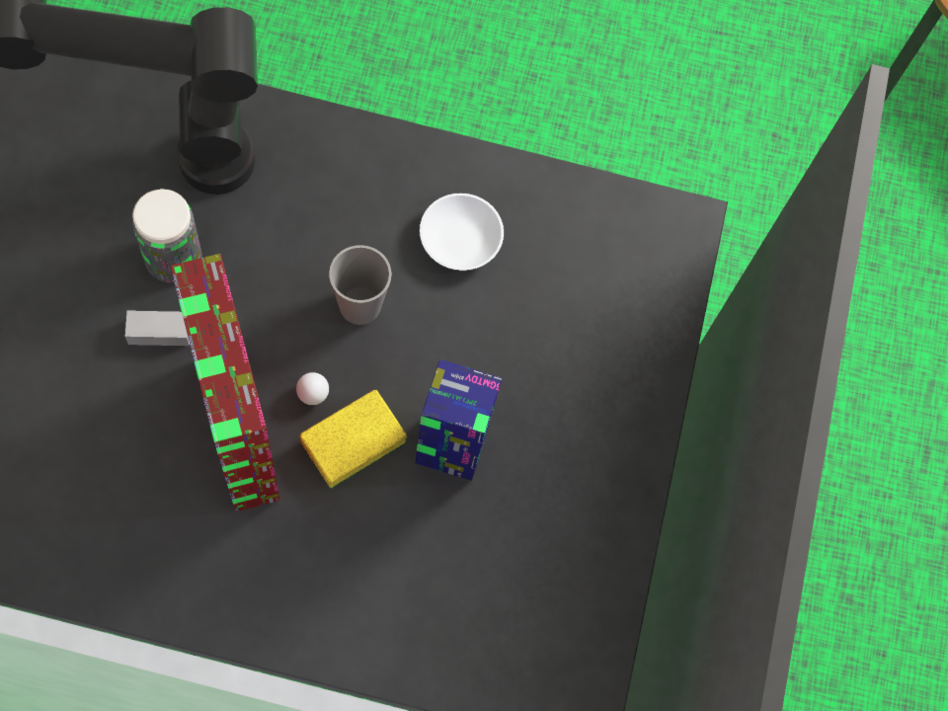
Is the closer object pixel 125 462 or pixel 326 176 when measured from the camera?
pixel 125 462

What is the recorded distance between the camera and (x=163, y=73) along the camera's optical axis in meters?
2.020

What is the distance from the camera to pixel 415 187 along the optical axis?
199.0 centimetres

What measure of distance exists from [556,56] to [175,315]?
4.955ft

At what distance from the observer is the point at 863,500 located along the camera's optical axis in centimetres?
288.7

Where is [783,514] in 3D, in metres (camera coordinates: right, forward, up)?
(0.313, 1.540, -0.161)

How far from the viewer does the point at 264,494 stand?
1789 millimetres

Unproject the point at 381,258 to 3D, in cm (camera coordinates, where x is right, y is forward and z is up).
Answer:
(-11.2, 184.4, 11.8)

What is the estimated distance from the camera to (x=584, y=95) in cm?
313.8

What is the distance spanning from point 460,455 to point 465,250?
312 mm

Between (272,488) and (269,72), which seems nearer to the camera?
(272,488)

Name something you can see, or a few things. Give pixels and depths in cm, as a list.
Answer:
- cup (359,282): 192.2 cm
- box (226,381): 157.0 cm

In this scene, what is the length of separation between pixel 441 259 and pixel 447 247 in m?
0.025

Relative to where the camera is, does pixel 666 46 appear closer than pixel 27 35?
No

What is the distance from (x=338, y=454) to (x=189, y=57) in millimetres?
494

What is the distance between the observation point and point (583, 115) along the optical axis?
122.93 inches

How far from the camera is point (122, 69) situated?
201.7 centimetres

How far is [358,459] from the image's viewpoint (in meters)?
1.826
